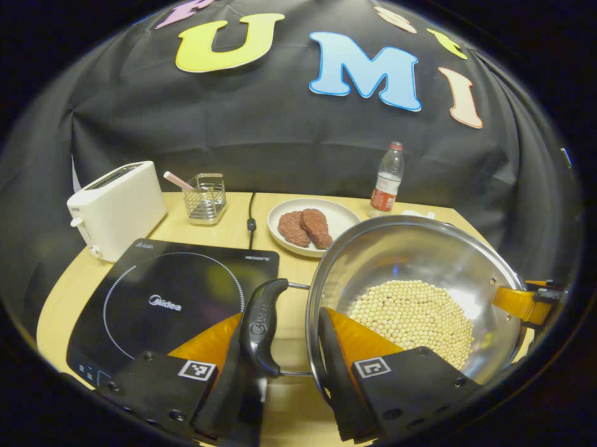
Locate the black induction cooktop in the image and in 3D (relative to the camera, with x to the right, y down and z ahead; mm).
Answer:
[175,298], at (-161, 113, 209)

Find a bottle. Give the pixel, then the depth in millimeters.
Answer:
(387,180), 458 millimeters

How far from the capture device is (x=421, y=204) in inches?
25.45

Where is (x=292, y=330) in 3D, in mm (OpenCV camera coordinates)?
(-5, 176, 250)

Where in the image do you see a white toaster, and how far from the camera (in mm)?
[116,208], 270 mm

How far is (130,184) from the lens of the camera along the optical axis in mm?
304

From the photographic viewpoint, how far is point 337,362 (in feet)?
0.234

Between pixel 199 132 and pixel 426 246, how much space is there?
25.07 inches

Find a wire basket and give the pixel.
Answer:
(206, 198)

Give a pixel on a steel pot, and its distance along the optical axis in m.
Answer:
[411, 254], 0.243 m

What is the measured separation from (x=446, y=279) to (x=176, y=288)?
392 mm

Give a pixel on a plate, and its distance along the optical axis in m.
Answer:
(339, 217), 0.501 m

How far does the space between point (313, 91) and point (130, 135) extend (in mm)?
615

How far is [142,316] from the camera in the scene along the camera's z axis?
169 millimetres

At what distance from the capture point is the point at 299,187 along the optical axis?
0.625 metres

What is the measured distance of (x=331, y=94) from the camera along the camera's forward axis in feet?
1.495

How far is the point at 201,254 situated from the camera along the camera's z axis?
0.947 feet

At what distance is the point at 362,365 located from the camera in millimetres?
63

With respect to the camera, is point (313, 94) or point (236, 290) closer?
point (236, 290)

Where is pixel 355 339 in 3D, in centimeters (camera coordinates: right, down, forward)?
(3.4, 7.4, 9.2)

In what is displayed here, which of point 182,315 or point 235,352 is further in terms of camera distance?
point 182,315

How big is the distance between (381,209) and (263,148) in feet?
1.271

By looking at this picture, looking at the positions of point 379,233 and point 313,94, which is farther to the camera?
point 313,94
